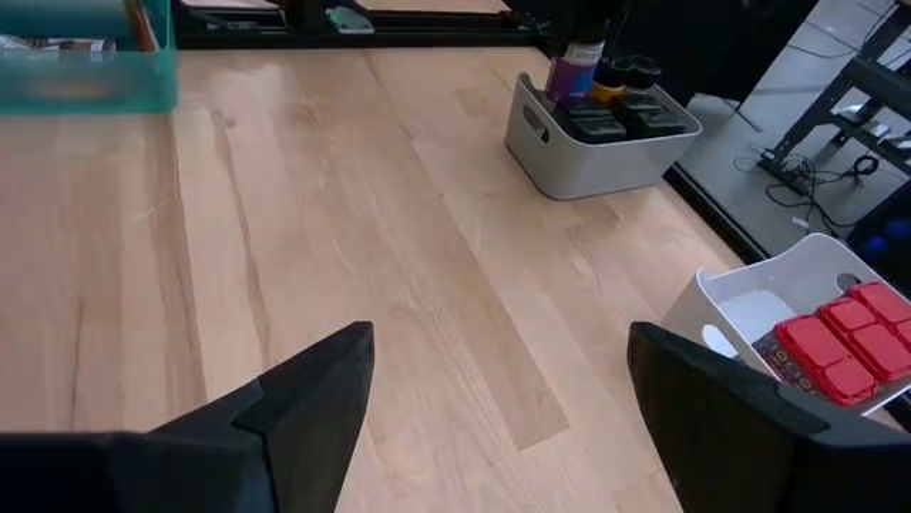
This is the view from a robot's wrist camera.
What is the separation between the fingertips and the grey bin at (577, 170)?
15.7in
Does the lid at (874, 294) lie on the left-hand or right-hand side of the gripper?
Right
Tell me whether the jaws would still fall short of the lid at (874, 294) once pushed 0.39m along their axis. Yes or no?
No
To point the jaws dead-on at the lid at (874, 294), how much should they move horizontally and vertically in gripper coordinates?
Right: 13.3in / down: 4.2in
